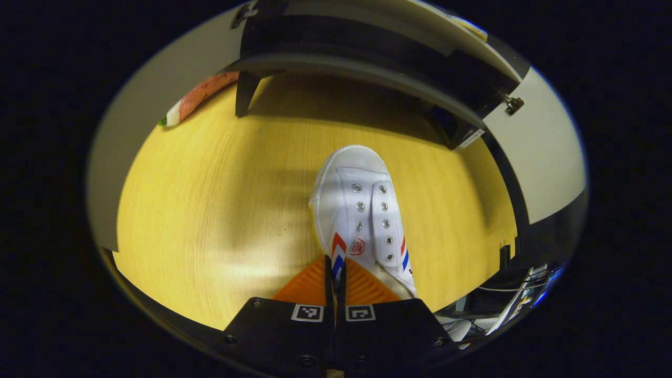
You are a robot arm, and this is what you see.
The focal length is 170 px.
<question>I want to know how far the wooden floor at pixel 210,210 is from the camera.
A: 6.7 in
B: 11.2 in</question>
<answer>A: 6.7 in</answer>
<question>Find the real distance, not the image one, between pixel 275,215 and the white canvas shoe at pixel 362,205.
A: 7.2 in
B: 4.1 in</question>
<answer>B: 4.1 in</answer>
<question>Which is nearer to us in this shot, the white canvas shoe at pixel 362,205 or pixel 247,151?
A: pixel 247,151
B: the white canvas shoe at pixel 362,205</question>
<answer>B: the white canvas shoe at pixel 362,205</answer>
